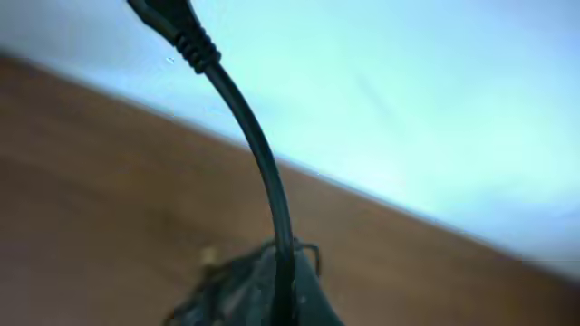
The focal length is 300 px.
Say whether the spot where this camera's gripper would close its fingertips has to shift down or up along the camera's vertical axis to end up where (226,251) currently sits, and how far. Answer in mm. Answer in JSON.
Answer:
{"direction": "down", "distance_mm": 92}

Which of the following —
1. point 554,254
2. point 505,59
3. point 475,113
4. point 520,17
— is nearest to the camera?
point 520,17

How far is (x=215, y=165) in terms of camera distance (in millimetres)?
469

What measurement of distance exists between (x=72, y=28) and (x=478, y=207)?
26.06 inches

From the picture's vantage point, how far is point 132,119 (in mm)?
456

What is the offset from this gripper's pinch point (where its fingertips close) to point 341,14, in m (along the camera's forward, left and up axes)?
(0.176, -0.047, 0.171)

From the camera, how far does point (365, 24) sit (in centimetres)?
27.4

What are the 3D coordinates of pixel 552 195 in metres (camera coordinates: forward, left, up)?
(0.422, -0.379, -0.046)

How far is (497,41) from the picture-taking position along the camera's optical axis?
10.12 inches

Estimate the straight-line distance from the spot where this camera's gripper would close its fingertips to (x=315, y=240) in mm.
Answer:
390

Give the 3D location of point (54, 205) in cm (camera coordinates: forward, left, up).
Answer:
(37.4, 30.3, -5.3)

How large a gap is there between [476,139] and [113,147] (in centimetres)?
49.6

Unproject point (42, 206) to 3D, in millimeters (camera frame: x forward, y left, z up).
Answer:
(369, 316, -54)

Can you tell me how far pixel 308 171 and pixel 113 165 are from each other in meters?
0.30

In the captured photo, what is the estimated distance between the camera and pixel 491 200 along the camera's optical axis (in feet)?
1.54

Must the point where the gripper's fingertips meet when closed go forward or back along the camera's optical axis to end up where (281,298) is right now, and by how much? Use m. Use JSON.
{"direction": "back", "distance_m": 0.028}

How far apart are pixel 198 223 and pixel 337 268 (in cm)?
22.5

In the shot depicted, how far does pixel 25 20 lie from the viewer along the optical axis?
379mm

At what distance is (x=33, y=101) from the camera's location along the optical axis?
0.42 meters

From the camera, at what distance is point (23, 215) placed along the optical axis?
0.36 m

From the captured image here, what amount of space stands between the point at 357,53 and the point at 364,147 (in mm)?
163

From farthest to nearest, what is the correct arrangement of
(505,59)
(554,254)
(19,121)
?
(554,254), (19,121), (505,59)

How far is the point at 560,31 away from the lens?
23.8cm

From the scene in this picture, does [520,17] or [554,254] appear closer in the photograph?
[520,17]

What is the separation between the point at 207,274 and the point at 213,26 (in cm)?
31.2

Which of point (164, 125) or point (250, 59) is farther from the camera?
point (164, 125)

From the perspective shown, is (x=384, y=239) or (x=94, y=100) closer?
(x=94, y=100)
